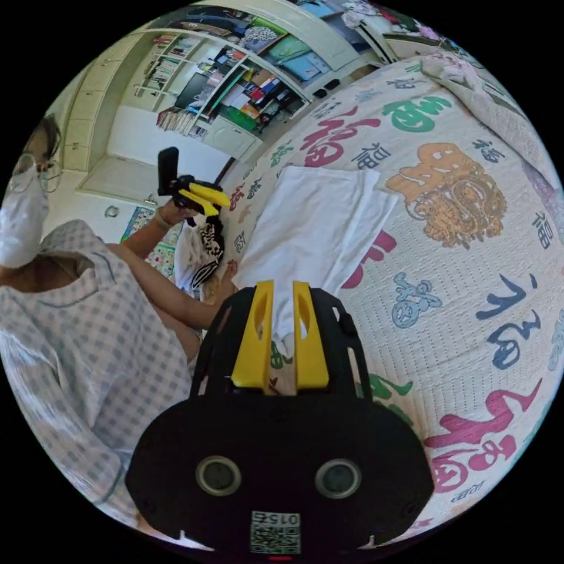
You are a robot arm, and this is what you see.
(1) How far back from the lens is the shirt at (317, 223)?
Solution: 30.3 centimetres
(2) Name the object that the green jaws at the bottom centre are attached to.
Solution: The jaws are yellow, on a black gripper.
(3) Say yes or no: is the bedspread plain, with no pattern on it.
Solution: No, the bedspread is covered in colourful characters and drawings.
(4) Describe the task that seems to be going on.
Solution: A person seems to be folding or arranging white clothing on a bed using hand-held grippers.
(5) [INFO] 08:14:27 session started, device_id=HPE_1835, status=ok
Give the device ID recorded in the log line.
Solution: The device ID in the log line is HPE_1835.
